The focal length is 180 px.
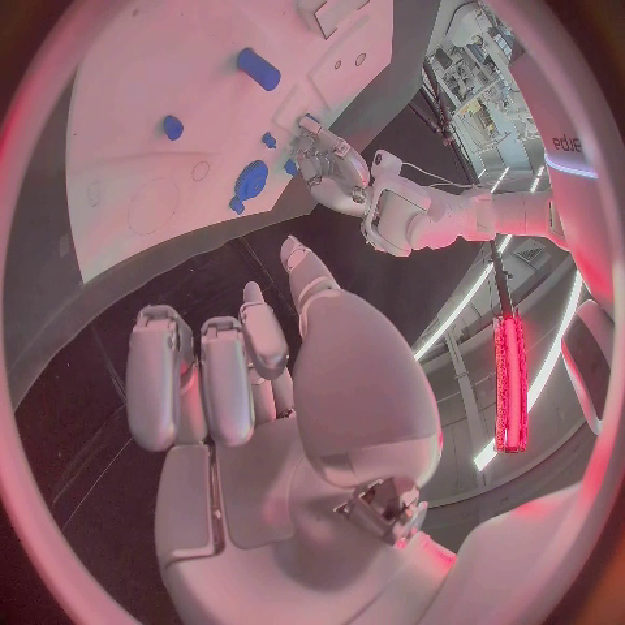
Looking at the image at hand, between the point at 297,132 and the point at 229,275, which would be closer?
the point at 297,132

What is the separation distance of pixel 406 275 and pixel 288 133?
3.544 feet

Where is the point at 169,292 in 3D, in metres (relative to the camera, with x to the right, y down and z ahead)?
(-0.556, -0.064, 0.586)

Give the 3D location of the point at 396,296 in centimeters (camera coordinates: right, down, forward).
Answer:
(60.4, -8.4, 108.1)

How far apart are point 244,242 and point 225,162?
742mm

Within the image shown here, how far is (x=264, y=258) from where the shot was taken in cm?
92.4

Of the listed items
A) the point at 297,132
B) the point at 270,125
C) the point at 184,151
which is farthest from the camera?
the point at 297,132

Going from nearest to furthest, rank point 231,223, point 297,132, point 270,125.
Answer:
point 270,125 → point 297,132 → point 231,223

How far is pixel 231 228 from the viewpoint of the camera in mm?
339

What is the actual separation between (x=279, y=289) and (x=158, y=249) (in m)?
0.753

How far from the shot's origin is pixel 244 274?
2.821 feet

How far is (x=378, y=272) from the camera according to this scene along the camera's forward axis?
1.021 meters

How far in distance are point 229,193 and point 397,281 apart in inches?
42.88

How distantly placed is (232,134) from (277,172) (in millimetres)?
168

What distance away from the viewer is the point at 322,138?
20.4 centimetres

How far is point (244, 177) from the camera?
0.750 ft

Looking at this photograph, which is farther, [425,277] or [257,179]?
[425,277]

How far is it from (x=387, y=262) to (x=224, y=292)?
941mm

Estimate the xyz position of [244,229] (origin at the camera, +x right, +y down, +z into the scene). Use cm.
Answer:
(-15.3, -16.2, 39.8)

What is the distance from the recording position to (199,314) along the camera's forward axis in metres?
0.681

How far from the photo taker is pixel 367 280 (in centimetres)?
102.7

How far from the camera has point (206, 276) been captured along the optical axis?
0.713m

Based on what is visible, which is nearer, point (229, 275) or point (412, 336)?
point (229, 275)
